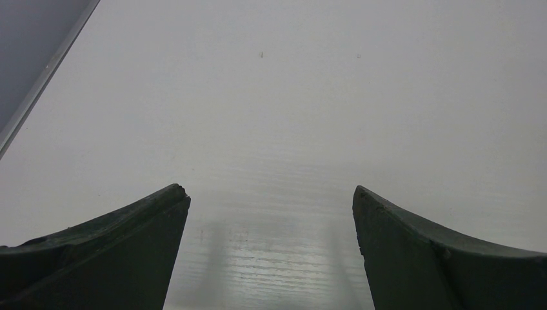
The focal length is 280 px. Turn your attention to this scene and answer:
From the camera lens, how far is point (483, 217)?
0.616ft

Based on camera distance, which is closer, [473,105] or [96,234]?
[96,234]

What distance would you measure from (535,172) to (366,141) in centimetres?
12.3

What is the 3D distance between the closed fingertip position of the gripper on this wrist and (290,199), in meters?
0.05

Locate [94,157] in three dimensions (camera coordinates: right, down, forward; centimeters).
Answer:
(-14.2, -0.1, 21.5)

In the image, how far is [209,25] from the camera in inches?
11.40

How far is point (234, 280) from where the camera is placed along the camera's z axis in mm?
172

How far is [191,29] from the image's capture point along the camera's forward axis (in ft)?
0.94

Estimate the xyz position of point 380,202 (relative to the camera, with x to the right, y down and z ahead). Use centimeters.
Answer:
(4.2, 1.8, 11.5)

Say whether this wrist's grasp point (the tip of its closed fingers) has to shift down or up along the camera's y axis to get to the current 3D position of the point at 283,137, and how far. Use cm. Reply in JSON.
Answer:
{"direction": "up", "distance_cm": 3.3}

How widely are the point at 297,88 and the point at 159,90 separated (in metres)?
0.12

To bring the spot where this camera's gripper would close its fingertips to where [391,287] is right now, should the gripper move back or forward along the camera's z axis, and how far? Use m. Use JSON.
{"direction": "back", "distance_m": 0.050}

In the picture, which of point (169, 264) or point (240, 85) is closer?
point (169, 264)

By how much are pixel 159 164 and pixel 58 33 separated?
9.21 inches

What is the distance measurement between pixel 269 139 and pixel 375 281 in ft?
0.44

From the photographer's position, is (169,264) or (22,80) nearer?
(169,264)

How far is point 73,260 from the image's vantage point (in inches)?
2.57

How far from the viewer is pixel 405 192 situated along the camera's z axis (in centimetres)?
19.8

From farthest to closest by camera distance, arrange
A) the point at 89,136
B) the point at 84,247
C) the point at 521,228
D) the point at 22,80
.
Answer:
the point at 22,80 > the point at 89,136 > the point at 521,228 > the point at 84,247

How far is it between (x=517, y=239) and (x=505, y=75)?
153mm

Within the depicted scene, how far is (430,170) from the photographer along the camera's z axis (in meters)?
0.20

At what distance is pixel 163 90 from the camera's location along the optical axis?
24.7 centimetres

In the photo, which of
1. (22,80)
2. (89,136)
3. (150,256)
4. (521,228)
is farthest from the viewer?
(22,80)

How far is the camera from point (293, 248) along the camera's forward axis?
18.1 centimetres

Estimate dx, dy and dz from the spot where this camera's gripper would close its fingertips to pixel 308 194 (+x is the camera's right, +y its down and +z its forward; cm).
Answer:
(2.7, 0.9, 4.9)

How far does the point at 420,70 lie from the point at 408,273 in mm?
222

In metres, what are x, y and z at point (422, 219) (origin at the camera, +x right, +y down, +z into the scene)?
(0.051, 0.022, 0.098)
